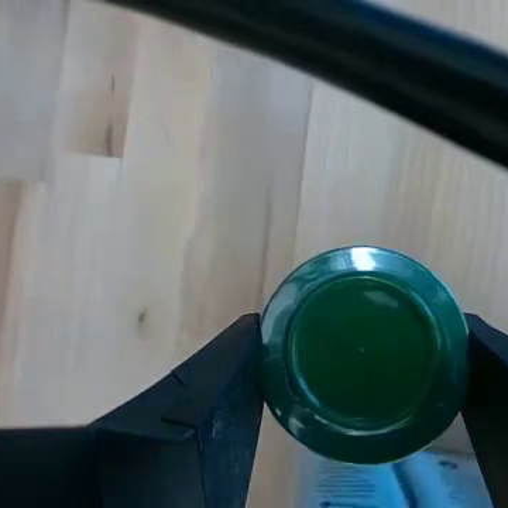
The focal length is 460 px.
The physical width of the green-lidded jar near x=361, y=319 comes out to 3.9cm.
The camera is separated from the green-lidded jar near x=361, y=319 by 8.7cm.
